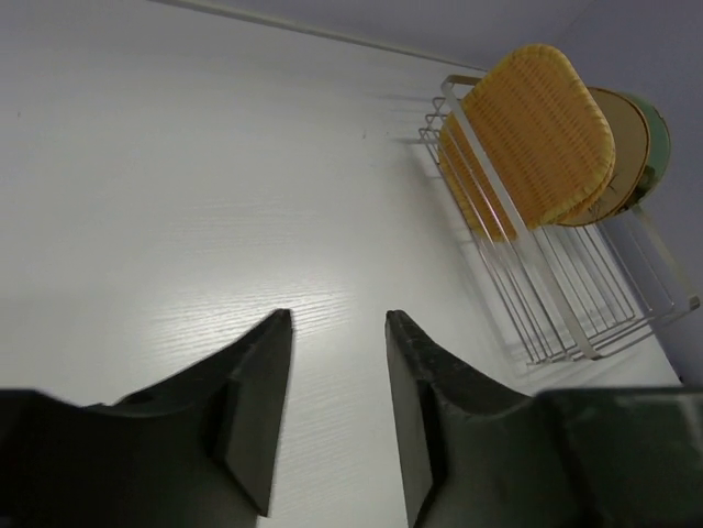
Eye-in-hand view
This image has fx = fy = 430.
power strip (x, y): power strip not found
orange square plate visible: true
depth at pixel column 310, row 469: 0.365 m
dist pixel column 169, row 431 to pixel column 483, row 191: 0.584 m
